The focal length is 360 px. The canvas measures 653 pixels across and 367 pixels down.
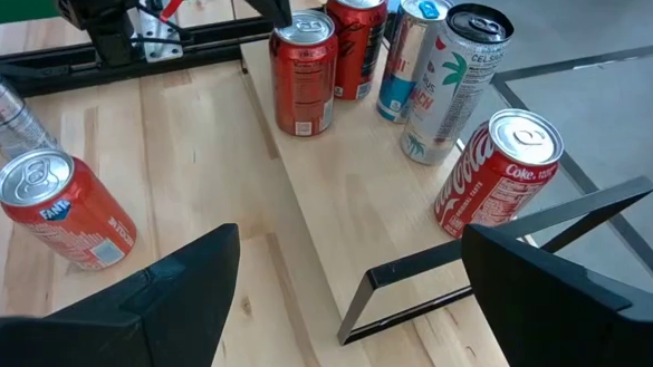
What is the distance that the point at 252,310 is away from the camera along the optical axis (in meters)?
0.345

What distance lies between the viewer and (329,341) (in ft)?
1.093

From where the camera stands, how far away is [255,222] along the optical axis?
1.303 ft

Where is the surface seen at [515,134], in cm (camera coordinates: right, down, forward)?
(13.8, -3.6, 26.4)

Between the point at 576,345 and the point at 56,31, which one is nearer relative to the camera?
the point at 576,345

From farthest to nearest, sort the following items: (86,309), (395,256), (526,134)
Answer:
(395,256)
(526,134)
(86,309)

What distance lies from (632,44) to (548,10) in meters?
0.492

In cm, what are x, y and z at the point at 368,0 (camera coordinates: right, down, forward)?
(4.2, -18.0, 35.4)

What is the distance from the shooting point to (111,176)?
0.420 metres

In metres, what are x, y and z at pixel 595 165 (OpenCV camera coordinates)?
(1.142, -0.076, 1.530)

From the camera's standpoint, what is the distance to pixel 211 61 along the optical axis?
53.7cm

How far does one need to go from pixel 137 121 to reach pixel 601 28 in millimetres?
2645

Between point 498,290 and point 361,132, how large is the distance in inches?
13.39

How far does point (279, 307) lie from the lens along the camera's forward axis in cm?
34.8

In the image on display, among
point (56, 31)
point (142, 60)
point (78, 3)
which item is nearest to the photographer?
point (78, 3)

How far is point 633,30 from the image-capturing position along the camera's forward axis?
2132 mm

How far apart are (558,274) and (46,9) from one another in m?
1.679

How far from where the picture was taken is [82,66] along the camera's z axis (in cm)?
49.9

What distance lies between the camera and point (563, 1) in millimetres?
2286

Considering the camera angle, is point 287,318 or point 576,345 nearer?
point 576,345

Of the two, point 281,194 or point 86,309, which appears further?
point 281,194

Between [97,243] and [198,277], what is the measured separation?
0.302 metres

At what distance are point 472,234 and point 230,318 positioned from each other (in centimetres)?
29.3
